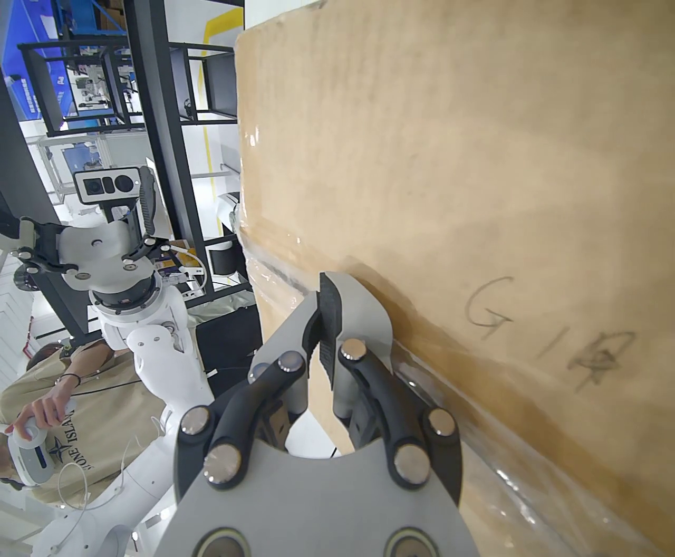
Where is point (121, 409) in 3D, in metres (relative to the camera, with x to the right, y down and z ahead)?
(-0.555, 0.341, 0.654)

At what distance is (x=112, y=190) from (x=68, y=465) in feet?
2.617

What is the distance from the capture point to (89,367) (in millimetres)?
675

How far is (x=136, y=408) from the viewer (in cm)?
66.2

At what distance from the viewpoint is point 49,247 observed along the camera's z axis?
0.187 m

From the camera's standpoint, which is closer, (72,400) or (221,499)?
(221,499)

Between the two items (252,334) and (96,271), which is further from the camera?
(252,334)

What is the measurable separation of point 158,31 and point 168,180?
0.436m

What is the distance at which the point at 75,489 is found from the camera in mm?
578

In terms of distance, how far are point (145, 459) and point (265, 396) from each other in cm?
56.7

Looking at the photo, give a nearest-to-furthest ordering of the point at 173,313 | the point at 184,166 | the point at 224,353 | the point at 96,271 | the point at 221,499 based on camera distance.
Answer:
the point at 221,499
the point at 96,271
the point at 173,313
the point at 184,166
the point at 224,353

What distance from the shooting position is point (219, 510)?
0.169 ft

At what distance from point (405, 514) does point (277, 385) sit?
0.045 metres

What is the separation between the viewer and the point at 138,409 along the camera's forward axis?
2.174 ft

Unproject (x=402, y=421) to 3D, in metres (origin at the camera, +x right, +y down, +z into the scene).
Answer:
(0.018, 0.036, 0.065)

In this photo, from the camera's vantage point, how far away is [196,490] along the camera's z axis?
5.4 centimetres

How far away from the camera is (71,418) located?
0.618 metres
